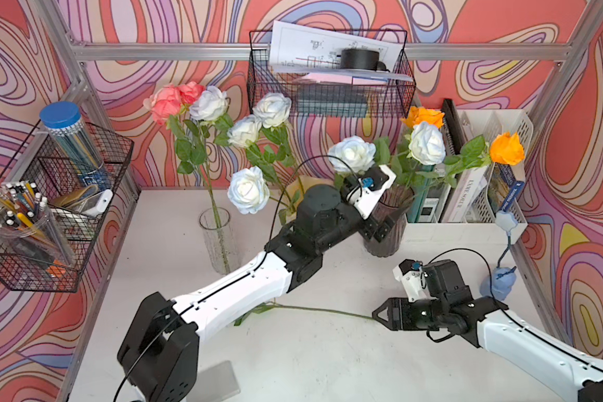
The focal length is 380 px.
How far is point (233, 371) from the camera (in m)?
0.86
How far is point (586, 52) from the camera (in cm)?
89.4
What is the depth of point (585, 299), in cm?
88.8
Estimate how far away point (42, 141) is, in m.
0.78
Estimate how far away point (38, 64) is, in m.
0.82
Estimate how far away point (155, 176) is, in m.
1.23
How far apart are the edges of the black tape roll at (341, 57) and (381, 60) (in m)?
0.09
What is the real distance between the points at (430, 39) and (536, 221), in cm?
57.3
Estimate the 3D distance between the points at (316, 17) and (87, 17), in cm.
51.8
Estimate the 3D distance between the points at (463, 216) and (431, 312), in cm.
40.8
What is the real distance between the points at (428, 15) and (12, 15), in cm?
87.3
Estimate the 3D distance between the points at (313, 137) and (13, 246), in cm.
77.5
